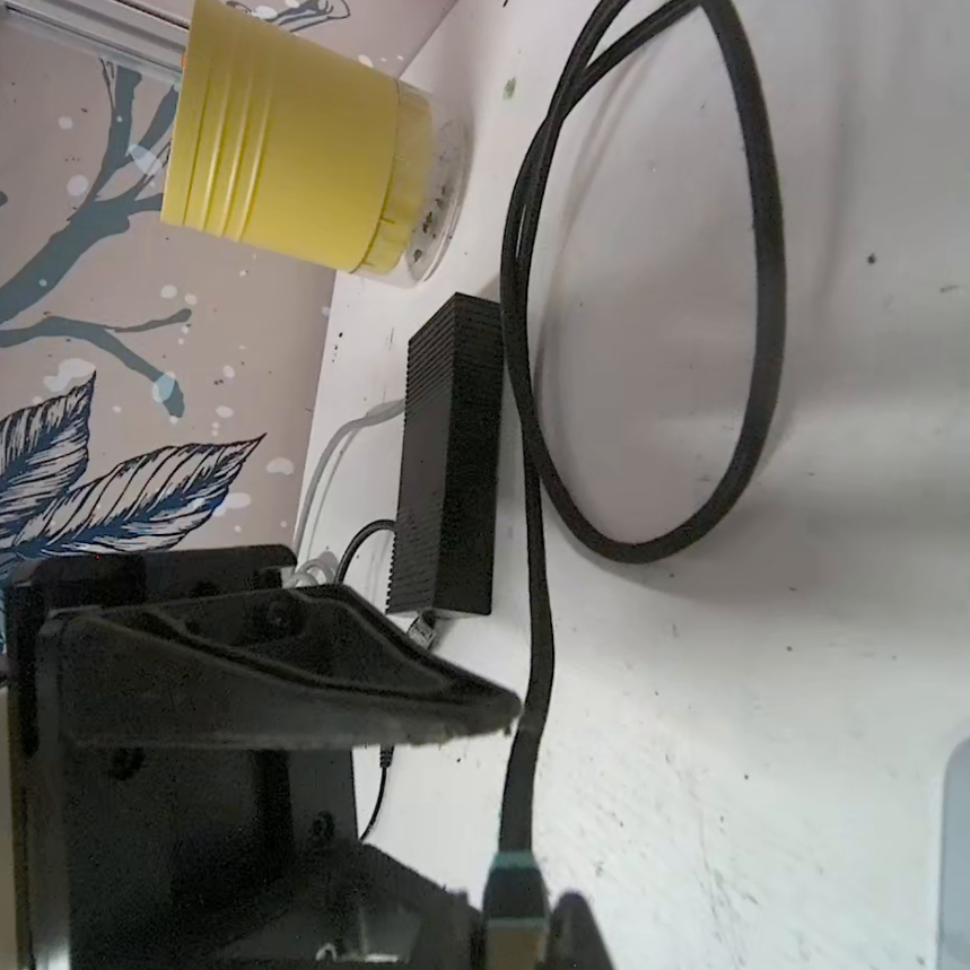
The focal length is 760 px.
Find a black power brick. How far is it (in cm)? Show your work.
Position in the image: (456, 349)
Edge pixels: (438, 611), (464, 294)
Span in pixels = √((464 - 438)² + (611 - 294)²) = 318 px
Real span ≈ 14.1 cm
Depth = focal length × real span / span in pixels = 760 × 14.1 / 318 = 33.7 cm
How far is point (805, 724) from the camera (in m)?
0.180
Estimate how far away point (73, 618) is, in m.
0.141
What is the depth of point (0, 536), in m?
0.711
